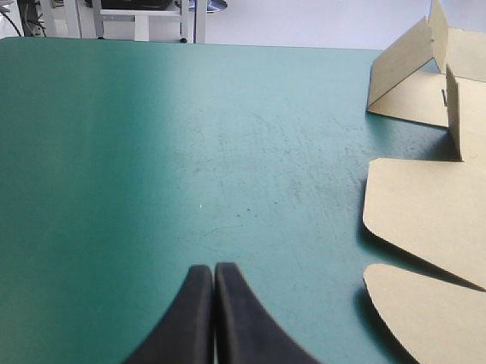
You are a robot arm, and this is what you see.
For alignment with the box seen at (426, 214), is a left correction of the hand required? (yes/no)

No

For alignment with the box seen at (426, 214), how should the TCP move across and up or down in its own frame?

Right by 21.4 centimetres, then down by 10.5 centimetres

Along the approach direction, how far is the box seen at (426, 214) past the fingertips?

27.8 centimetres

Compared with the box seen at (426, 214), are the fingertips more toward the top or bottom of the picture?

Bottom

